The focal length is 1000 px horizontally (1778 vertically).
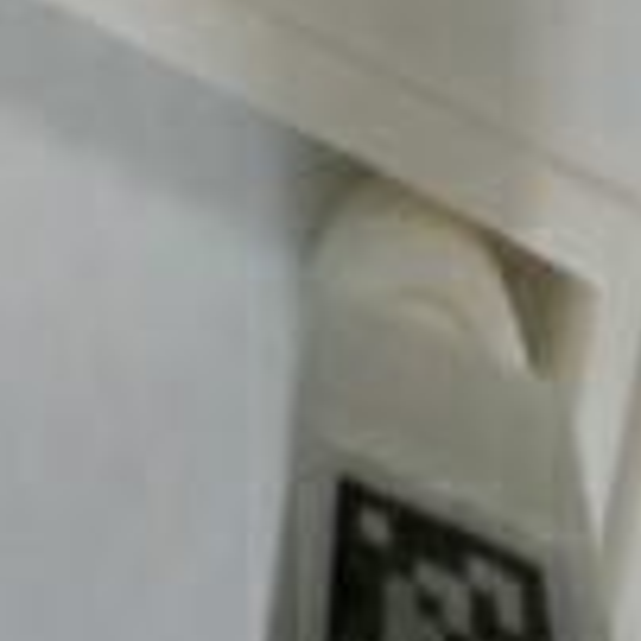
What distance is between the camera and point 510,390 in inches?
4.57

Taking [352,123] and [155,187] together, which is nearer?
[352,123]

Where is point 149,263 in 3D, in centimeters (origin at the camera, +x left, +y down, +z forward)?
(2.6, -0.5, 15.4)

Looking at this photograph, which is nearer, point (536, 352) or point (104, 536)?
point (536, 352)

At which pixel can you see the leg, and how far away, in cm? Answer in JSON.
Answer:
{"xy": [453, 618], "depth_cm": 8.9}

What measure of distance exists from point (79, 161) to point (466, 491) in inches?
2.97

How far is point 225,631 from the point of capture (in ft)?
0.531

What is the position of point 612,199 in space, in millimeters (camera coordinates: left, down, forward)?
(-37, -9, 125)

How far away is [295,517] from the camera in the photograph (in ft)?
0.304

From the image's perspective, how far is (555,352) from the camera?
13.2 cm

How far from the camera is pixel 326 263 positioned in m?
0.143

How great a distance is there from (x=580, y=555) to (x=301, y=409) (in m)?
0.029

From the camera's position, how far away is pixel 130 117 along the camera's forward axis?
0.150 metres

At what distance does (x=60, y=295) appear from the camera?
15.5cm

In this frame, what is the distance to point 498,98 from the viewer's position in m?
0.124

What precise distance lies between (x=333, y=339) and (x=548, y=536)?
27 mm

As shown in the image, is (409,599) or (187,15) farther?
(187,15)

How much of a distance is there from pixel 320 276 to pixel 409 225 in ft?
0.054
